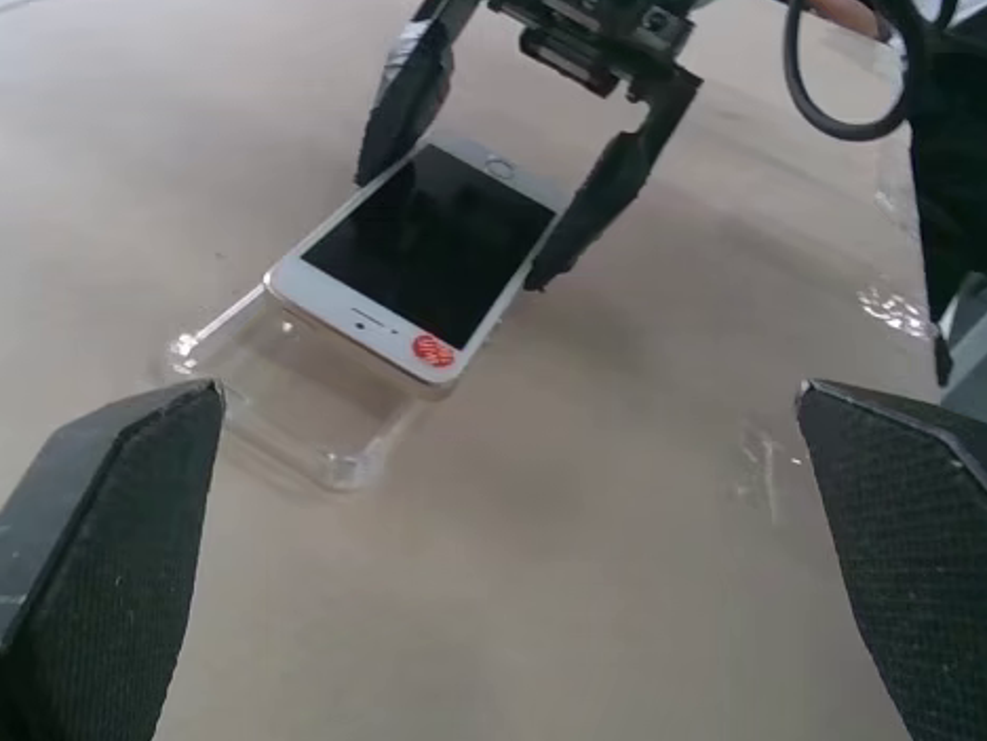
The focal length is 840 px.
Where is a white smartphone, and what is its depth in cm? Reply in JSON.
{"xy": [418, 267], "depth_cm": 24.5}
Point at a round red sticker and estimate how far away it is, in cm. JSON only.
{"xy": [427, 347], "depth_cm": 22.2}
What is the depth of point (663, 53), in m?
0.258
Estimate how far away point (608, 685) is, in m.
0.180
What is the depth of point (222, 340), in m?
0.226
